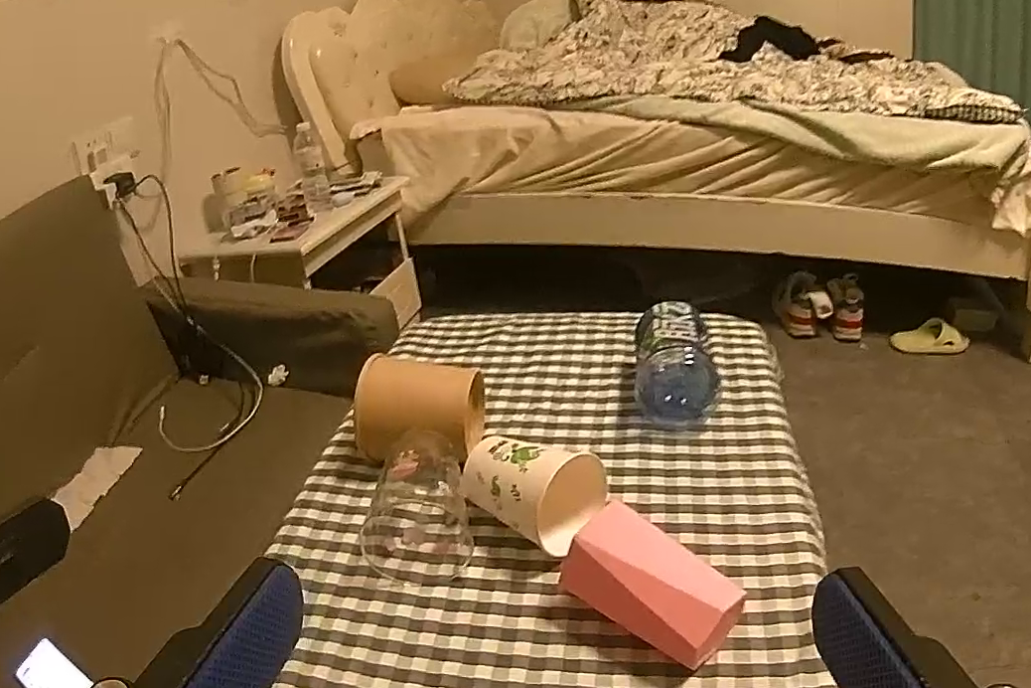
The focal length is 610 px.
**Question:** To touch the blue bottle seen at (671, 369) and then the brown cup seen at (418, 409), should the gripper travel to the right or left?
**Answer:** left

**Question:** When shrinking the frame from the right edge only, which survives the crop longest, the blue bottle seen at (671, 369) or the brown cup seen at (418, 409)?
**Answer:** the brown cup

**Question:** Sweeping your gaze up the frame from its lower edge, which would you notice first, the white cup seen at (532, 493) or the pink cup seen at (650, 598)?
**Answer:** the pink cup

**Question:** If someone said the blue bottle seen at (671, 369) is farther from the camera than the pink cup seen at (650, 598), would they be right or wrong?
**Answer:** right

